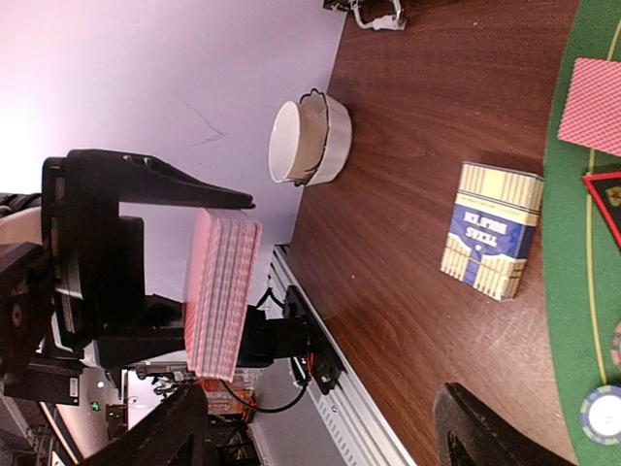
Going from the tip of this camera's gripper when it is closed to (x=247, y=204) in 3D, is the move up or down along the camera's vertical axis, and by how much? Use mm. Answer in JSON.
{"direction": "up", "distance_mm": 66}

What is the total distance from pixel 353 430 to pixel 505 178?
1.152 ft

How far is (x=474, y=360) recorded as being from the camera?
0.235 meters

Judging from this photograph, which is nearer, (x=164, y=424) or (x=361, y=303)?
(x=164, y=424)

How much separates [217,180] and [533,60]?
1.655 feet

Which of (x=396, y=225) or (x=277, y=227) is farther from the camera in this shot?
(x=277, y=227)

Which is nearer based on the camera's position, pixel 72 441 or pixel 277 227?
pixel 277 227

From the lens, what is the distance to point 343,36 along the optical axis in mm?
450

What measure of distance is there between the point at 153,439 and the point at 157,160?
5.77 inches

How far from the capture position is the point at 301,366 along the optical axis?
1.726 feet

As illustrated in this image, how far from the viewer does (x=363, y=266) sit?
0.391 m

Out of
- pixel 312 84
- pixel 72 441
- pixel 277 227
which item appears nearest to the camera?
pixel 312 84

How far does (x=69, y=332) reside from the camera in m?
0.133

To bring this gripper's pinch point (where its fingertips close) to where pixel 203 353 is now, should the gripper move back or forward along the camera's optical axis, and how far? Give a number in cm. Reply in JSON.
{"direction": "forward", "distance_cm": 1.9}

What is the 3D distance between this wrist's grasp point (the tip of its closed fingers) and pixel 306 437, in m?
0.507

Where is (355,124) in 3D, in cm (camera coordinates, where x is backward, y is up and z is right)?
(-41.9, 14.0, 5.3)

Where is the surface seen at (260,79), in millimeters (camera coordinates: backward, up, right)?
(-502, 251, -91)

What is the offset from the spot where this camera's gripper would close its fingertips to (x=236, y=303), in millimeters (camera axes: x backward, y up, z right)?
(-19, 29, -29)

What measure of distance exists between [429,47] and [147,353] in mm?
356

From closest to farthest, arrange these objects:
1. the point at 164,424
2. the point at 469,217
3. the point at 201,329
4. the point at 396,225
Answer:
1. the point at 164,424
2. the point at 201,329
3. the point at 469,217
4. the point at 396,225

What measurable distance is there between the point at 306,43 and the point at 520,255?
1.549 feet

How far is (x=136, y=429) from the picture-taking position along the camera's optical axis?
0.063 meters

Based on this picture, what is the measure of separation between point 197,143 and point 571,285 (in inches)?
21.24

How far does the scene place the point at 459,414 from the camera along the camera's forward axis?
0.237ft

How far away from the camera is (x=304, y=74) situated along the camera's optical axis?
0.520 m

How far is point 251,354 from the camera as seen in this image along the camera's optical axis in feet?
1.355

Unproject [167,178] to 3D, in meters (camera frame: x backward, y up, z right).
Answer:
(-0.132, 0.023, -0.064)
